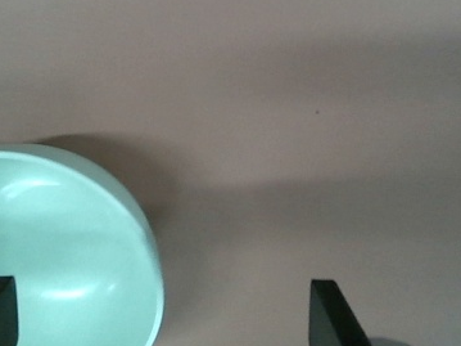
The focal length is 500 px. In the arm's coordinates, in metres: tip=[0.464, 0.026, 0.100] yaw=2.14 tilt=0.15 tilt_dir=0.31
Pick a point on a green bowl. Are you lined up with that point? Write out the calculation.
Green bowl: at (36, 215)
Spot straight below the gripper: (186, 168)
Offset right in the image: about -0.083 m
Offset up in the image: about -0.025 m
Image right, in the arm's axes = (cos(yaw), sin(yaw)) = (cos(2.14), sin(2.14)) = (-0.539, 0.842)
Image up, in the arm's axes = (-sin(yaw), cos(yaw)) = (-0.842, -0.539)
Move = offset right * image right + offset up * image up = -0.083 * (-0.539, 0.842) + (-0.025) * (-0.842, -0.539) = (0.066, -0.056) m
Target = tip + move = (0.464, 0.026) + (0.066, -0.056) = (0.530, -0.030) m
Distance to move = sqrt(0.066^2 + (-0.056)^2) = 0.087 m
Lined up (within 0.02 m)? 0.087 >= 0.02, so no
